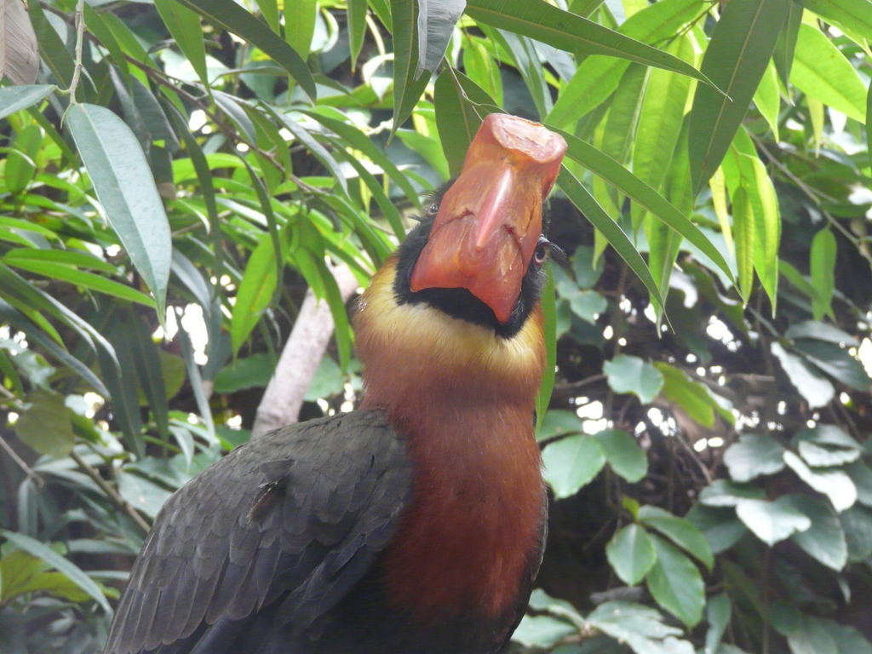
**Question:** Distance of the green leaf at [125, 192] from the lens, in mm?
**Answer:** Approx. 961 mm

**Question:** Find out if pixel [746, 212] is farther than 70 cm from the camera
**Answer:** Yes

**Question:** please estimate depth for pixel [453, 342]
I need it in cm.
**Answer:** Approx. 126.6 cm

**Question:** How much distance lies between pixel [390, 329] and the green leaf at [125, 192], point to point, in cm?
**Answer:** Approx. 40.8 cm

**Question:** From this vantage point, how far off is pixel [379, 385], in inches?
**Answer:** Approx. 51.5 in

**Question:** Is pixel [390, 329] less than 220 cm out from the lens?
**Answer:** Yes

